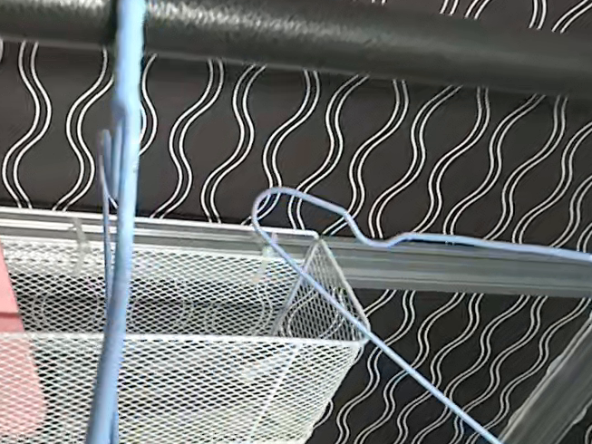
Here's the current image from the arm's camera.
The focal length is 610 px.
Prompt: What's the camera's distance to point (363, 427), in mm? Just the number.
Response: 768

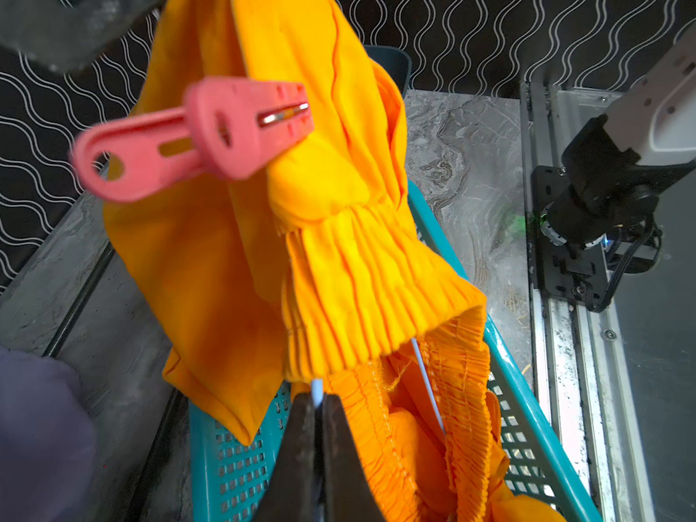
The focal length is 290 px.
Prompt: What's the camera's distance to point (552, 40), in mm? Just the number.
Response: 508

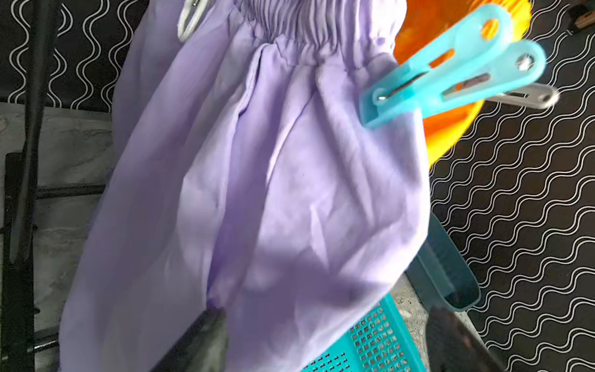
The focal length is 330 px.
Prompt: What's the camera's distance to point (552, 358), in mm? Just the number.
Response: 701

